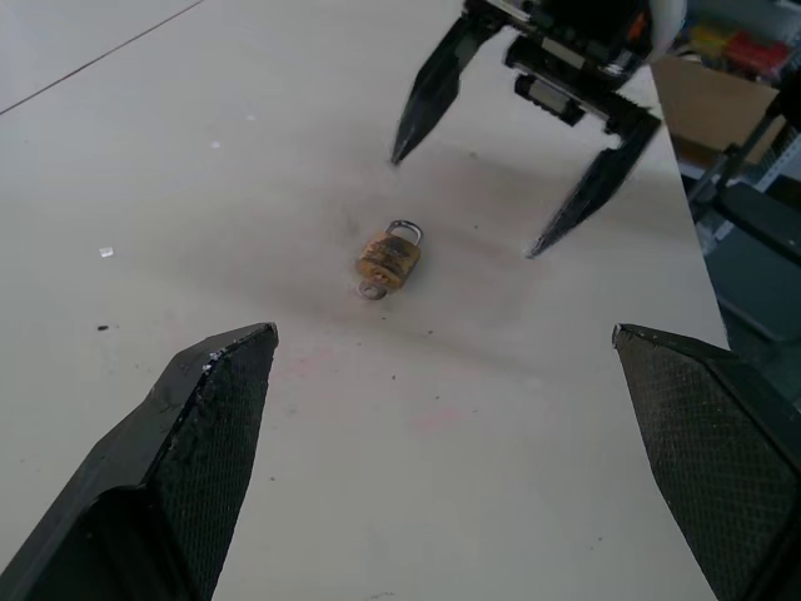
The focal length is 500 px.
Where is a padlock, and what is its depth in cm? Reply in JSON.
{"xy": [388, 261], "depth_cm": 22.2}
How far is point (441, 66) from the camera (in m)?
0.22
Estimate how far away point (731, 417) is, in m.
0.07
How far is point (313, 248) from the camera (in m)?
0.23
